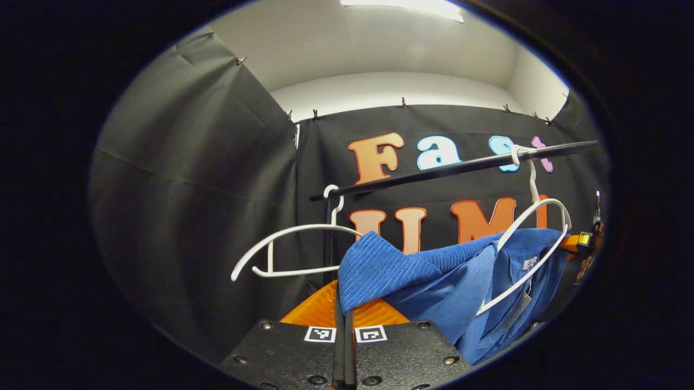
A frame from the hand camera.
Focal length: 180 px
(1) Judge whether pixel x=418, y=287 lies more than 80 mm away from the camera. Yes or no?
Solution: Yes.
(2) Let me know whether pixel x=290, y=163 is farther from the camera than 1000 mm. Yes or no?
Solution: No.
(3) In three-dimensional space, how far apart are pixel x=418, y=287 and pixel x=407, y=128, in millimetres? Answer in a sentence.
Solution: My estimate is 862 mm.
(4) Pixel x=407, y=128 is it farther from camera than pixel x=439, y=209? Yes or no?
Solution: Yes.
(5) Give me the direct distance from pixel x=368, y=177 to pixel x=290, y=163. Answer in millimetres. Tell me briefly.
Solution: Roughly 405 mm.
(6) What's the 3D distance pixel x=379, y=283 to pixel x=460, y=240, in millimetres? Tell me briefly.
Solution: Just about 643 mm.
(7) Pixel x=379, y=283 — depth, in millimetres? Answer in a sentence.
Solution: The camera is 112 mm from pixel x=379, y=283.
